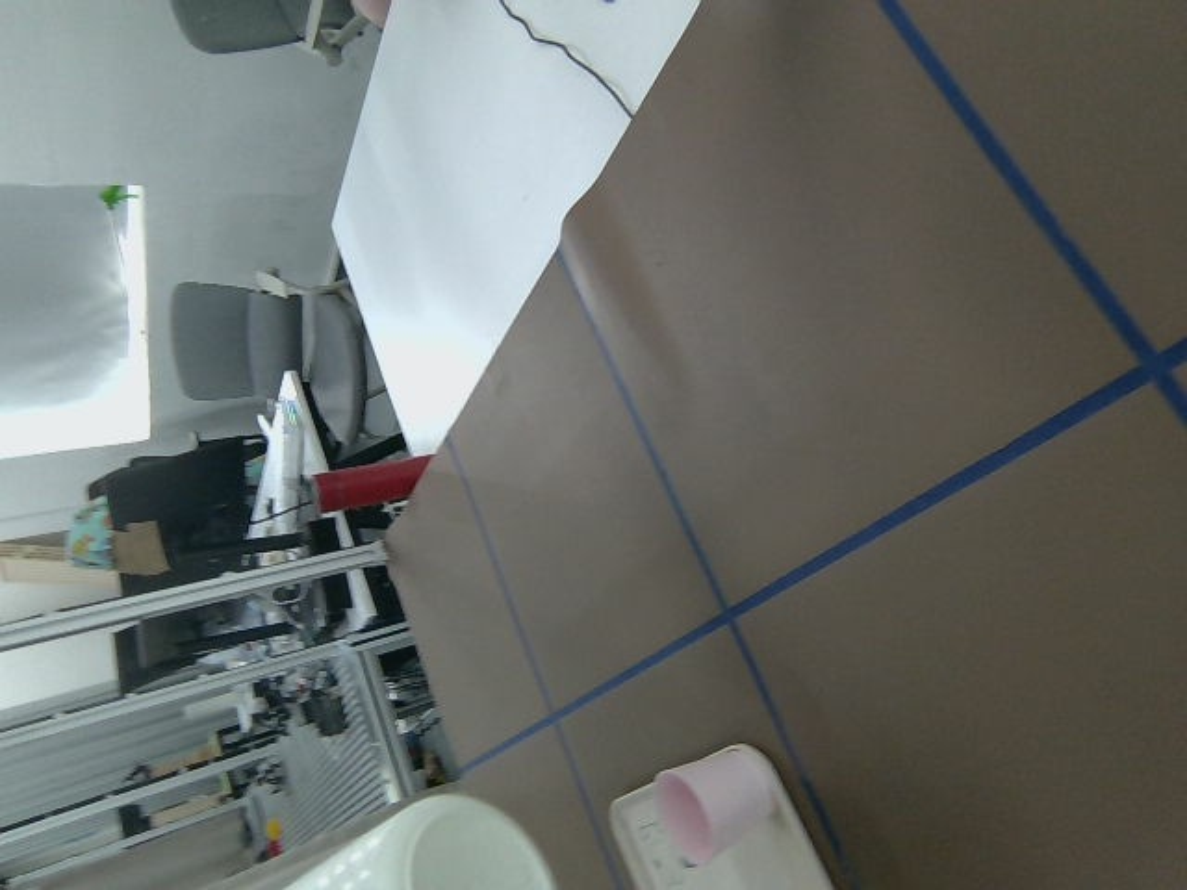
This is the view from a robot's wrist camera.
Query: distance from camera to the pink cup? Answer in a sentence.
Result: The camera's distance to the pink cup comes out to 67.0 cm.
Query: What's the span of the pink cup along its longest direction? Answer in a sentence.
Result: Based on the photo, the length of the pink cup is estimated at 9.7 cm.
